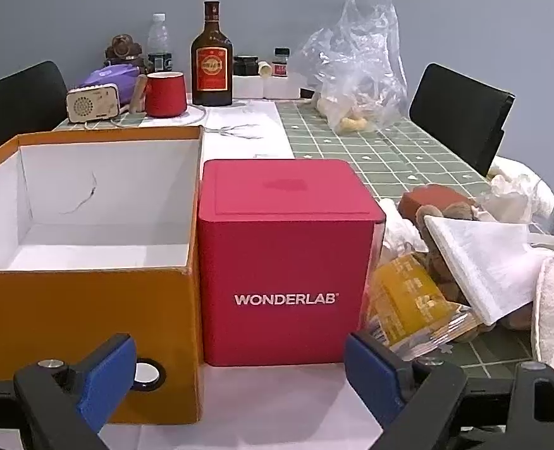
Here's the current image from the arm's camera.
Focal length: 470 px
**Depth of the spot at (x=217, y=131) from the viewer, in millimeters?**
approx. 899mm

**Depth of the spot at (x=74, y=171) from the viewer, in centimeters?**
approx. 48.8cm

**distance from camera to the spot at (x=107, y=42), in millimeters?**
approx. 1160mm

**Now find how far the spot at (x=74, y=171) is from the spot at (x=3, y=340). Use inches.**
approx. 11.6in

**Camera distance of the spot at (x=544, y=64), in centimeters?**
approx. 131.1cm

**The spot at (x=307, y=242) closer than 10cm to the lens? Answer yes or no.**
no

